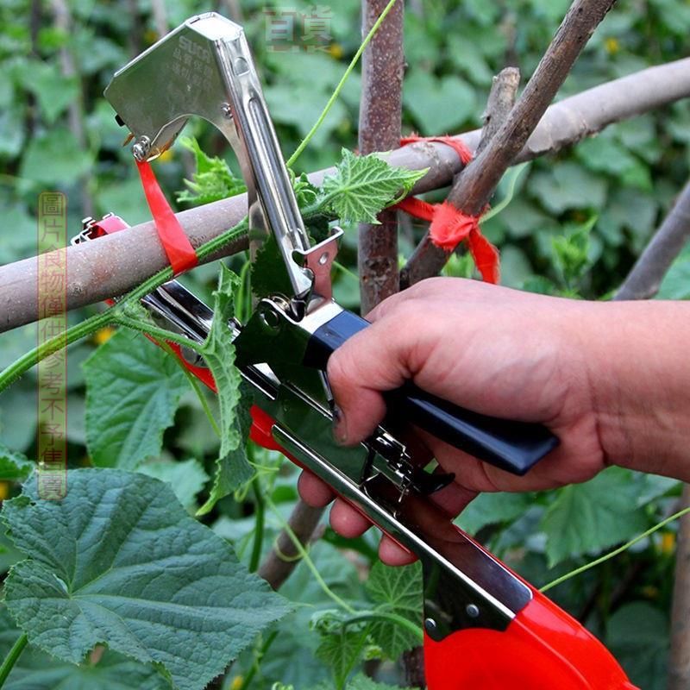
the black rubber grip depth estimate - 57.1 centimeters
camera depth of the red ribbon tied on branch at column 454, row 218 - 68.3 centimeters
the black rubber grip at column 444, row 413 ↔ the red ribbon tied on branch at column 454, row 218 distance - 14.6 centimeters
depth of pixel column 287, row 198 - 57.2 centimeters
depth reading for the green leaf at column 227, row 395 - 56.1 centimeters
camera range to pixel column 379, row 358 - 57.7 centimeters
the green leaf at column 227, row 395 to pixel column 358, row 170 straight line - 12.7 centimeters
